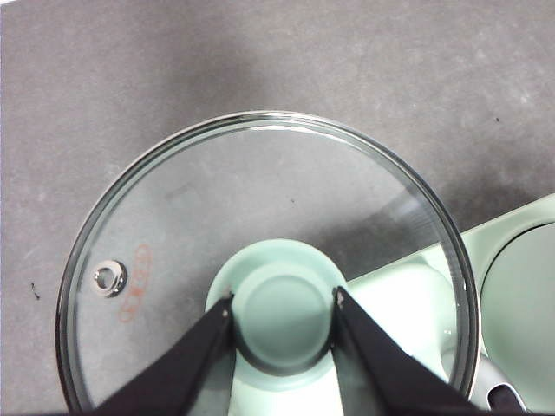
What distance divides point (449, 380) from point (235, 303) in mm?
97

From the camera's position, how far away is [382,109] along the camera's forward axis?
390 millimetres

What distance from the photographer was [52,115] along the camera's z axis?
36.7 cm

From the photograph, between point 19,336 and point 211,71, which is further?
point 211,71

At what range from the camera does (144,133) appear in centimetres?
36.9

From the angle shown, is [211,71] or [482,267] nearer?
[482,267]

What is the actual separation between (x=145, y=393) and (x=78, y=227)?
0.316 m

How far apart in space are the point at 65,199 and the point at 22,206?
37 millimetres

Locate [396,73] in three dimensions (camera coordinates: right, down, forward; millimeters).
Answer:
(114, -137, 399)

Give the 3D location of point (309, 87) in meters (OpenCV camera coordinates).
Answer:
(0.025, -0.119, 0.390)

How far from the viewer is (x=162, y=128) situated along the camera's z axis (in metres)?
0.371

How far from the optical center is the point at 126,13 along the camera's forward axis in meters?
0.395

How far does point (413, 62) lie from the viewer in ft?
1.321

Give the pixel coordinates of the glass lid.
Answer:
(173, 224)

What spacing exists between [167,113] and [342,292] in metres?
0.311

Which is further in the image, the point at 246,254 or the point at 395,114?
the point at 395,114

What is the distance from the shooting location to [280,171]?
370mm

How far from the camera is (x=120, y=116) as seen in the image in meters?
0.371
